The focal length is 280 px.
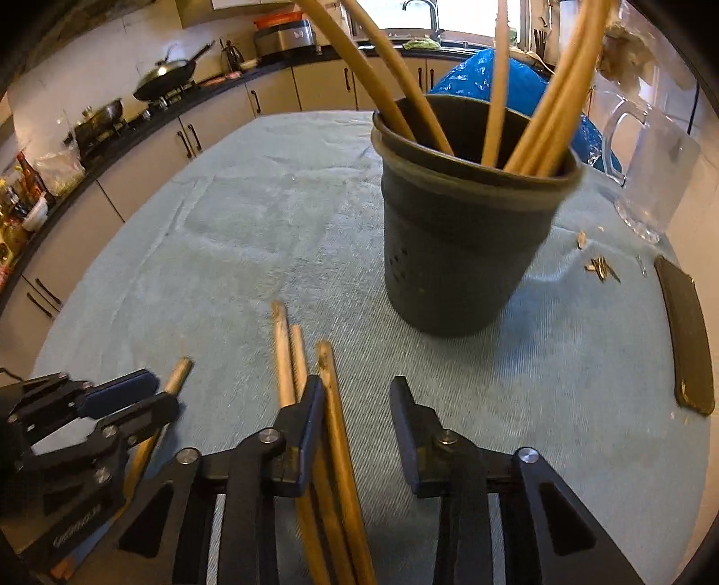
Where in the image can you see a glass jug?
[647,171]

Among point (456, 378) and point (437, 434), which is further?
point (456, 378)

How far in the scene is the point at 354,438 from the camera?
11.8 cm

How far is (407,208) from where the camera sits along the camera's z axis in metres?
0.09

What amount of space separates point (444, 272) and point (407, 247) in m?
0.02

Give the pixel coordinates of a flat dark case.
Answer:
[687,334]

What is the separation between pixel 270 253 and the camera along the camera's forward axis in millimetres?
189

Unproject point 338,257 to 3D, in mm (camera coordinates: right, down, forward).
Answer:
(-11, -35, 179)

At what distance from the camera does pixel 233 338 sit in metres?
0.15

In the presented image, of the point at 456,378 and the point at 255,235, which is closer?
the point at 456,378

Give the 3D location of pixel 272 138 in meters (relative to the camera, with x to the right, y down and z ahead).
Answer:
(-0.114, -0.242, 0.321)

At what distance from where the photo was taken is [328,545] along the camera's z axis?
88mm

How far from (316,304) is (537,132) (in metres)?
0.14

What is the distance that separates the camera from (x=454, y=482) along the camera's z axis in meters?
0.06

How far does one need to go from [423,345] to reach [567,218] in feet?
0.63

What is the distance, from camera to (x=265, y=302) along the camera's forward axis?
0.17 m

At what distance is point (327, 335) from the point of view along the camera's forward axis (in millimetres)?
149

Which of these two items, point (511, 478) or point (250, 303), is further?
point (250, 303)

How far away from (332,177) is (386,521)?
0.860 feet
